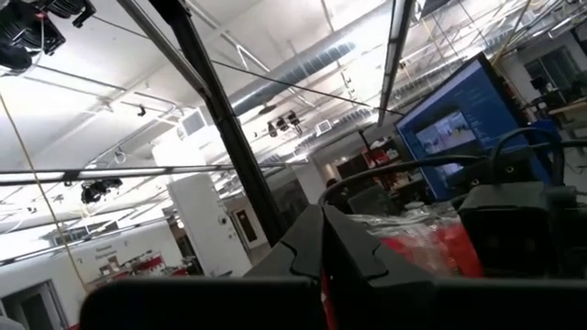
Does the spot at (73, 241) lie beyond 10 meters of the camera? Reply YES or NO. NO
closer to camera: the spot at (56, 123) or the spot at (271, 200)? spot at (271, 200)
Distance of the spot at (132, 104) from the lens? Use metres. 3.33
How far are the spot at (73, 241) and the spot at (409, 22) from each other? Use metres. 5.81
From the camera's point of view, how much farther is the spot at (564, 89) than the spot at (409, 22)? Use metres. 1.99
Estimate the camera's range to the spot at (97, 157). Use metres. 3.92
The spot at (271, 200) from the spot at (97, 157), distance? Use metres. 4.24
